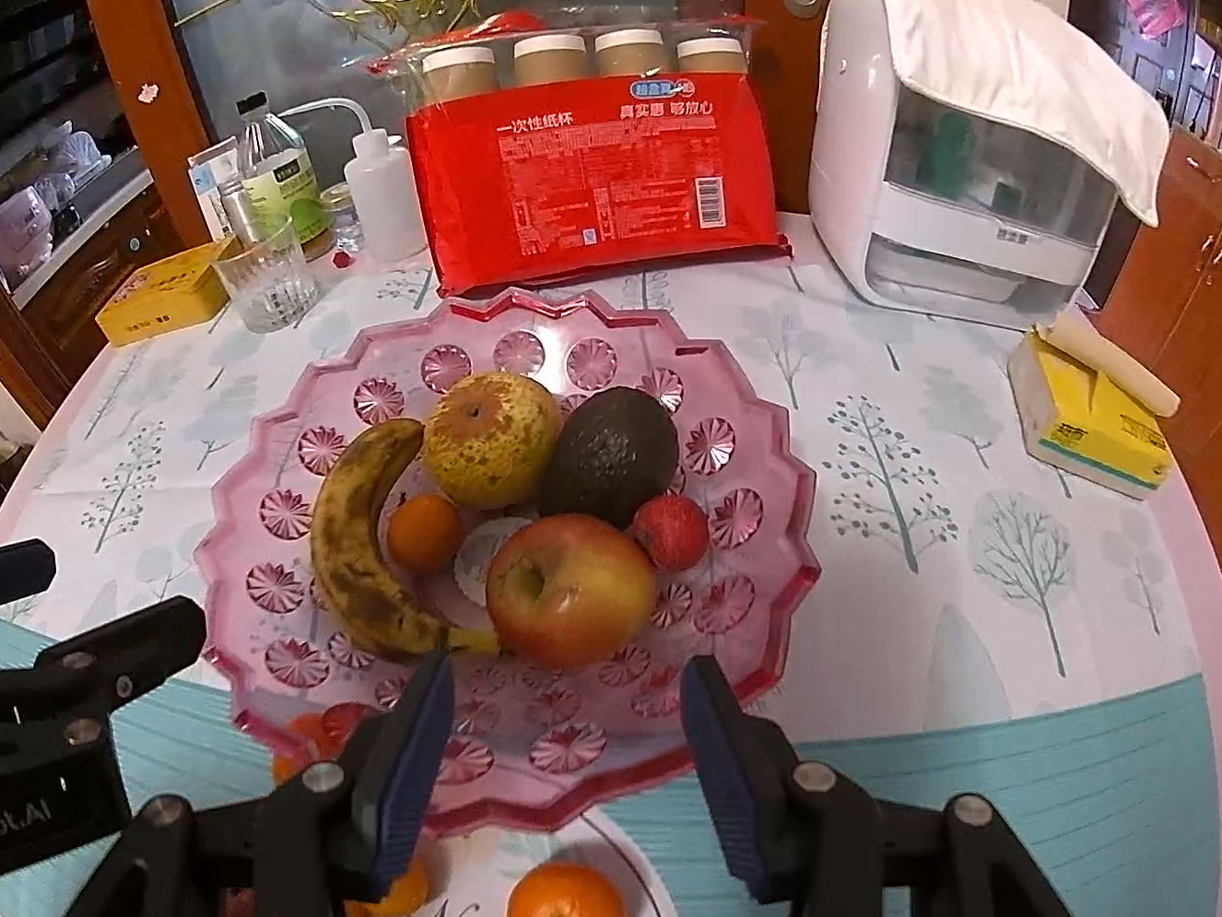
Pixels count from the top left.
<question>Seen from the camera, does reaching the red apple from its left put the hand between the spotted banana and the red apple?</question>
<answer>yes</answer>
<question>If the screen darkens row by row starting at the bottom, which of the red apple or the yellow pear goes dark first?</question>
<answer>the red apple</answer>
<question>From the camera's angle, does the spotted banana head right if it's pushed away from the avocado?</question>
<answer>no</answer>
